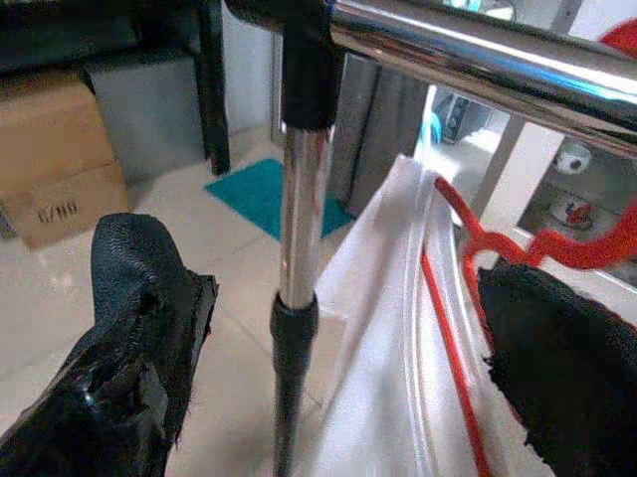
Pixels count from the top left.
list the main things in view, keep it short metal rack, white fabric, curvy red object, cardboard box, teal mat, dark gripper jaws
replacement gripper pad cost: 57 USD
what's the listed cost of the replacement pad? 57 USD
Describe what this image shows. A wrist-camera view of a gripper with dark jaws near a metal rack, with white fabric and a curvy red object on the right and a tiled floor behind.
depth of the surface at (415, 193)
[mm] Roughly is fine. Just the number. 250
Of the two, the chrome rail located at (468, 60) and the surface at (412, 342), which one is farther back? surface at (412, 342)
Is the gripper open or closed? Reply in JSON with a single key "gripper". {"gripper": "open"}
